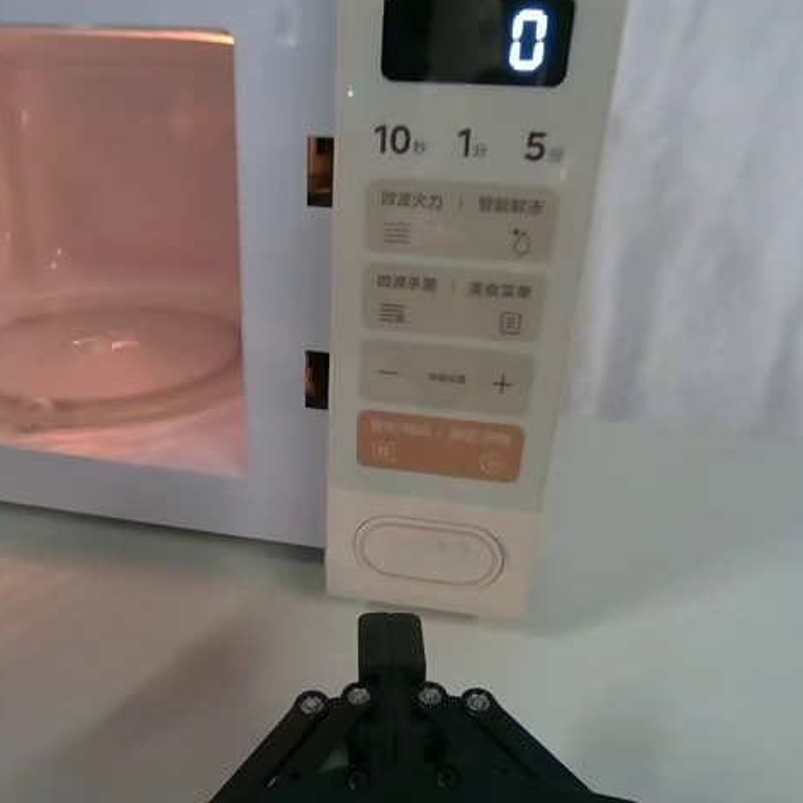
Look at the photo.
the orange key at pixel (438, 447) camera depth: 23.9cm
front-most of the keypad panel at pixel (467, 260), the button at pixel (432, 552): the keypad panel
